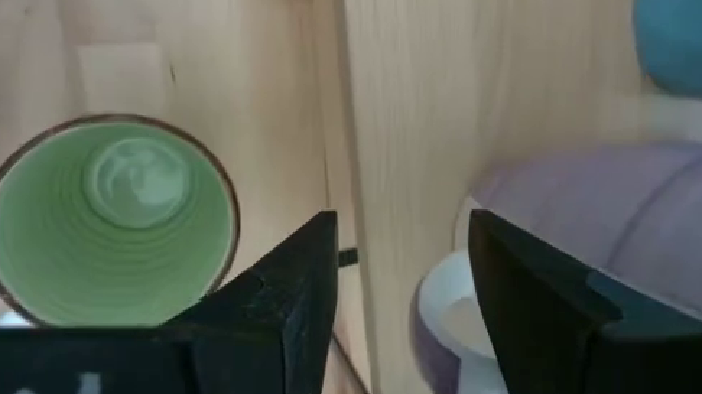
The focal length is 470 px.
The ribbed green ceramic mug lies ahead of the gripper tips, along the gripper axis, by 131 millimeters.
